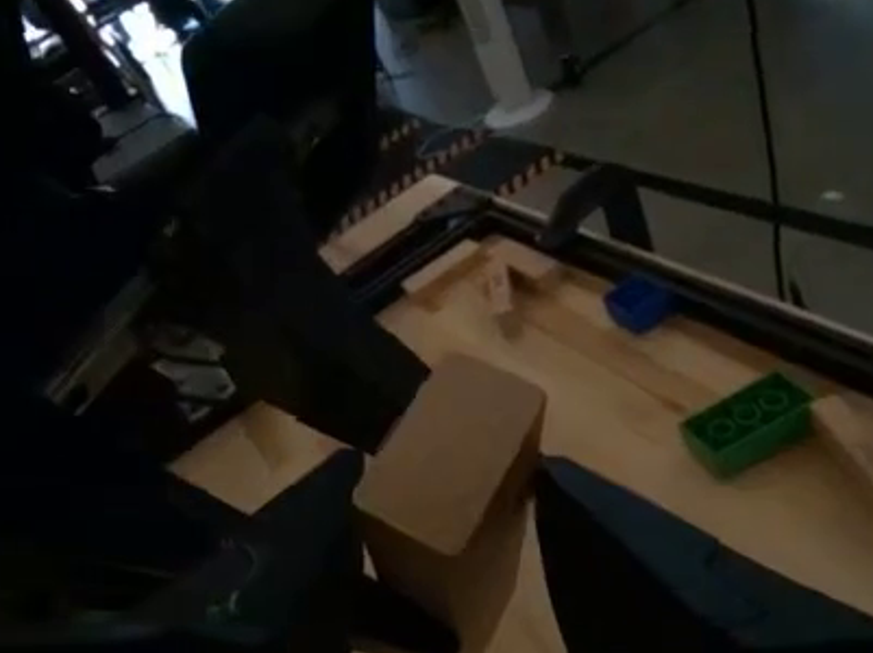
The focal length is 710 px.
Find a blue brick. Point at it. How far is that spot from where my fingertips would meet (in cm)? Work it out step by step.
Where the fingertips would meet: at (458, 479), depth ~ 10.9 cm
Blue brick: at (636, 303), depth ~ 48.5 cm
Ahead = object depth - fingertip depth = 48.5 - 10.9 = 37.6 cm
Right of the fingertips ~ 15.9 cm
Down from the fingertips ~ -5.6 cm
Distance = sqrt(ahead**2 + right**2 + down**2) = sqrt(37.6**2 + 15.9**2 + (-5.6)**2) = 41.2 cm
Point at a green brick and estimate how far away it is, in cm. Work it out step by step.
Pixel: (747, 423)
Opposite edges: (696, 455), (809, 393)
Apparent size = sqrt((809 - 696)**2 + (455 - 393)**2) = 129 px
Real size ~ 6.8 cm
Distance from the camera = focal length * real size / apparent size = 710 * 6.8 / 129 = 37.4 cm
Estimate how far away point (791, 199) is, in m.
1.795
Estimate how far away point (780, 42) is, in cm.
242.9
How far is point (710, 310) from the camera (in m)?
0.459
